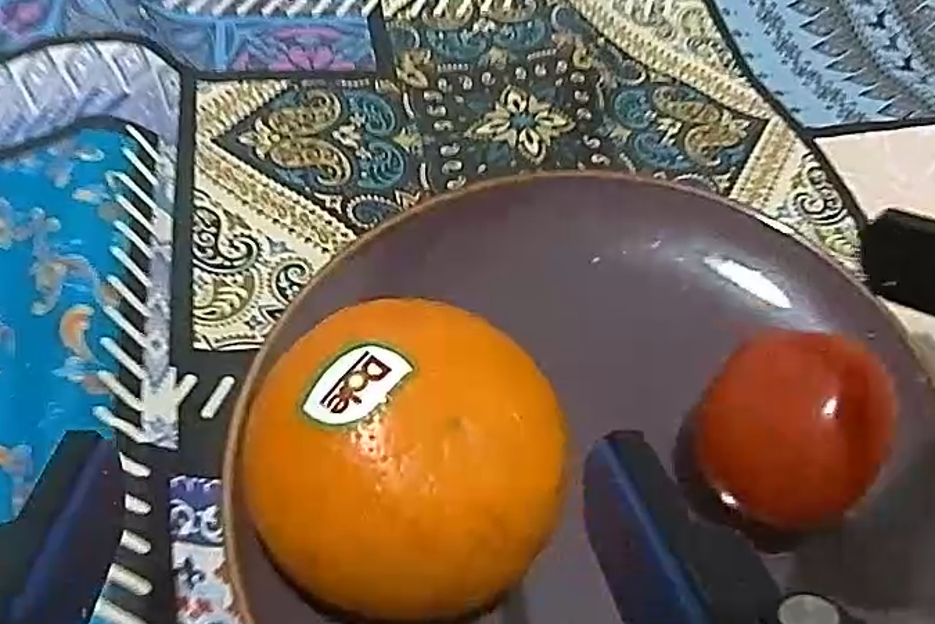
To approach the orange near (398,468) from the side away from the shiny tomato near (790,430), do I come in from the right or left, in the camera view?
left
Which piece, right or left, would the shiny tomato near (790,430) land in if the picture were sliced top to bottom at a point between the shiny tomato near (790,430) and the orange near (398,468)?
right
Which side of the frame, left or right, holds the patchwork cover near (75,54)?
left
